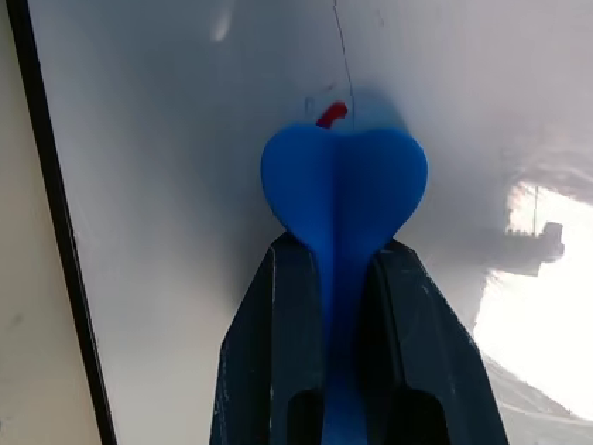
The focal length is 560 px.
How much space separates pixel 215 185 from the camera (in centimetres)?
13.6

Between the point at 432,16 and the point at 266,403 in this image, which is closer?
the point at 266,403

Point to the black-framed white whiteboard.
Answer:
[483, 54]

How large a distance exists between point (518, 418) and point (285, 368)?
3.81 inches

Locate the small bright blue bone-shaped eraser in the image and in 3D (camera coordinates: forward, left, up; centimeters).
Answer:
[340, 187], at (11.1, -0.9, 0.7)

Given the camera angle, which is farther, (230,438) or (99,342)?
(99,342)

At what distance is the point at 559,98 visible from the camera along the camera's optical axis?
0.12 m

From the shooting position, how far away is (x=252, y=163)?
13.3 centimetres

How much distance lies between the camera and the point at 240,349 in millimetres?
89

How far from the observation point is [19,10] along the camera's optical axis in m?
0.12

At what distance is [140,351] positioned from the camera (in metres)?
0.15

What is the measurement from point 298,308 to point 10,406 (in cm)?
11.5

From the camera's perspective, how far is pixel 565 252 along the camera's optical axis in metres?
0.13

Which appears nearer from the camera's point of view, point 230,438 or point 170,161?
point 230,438

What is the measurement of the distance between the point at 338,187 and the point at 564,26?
0.191 ft

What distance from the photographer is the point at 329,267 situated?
0.359 feet

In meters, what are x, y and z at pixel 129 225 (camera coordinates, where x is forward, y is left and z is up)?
(0.141, 0.042, -0.001)

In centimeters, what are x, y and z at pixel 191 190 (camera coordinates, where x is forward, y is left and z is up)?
(13.7, 2.6, 0.8)
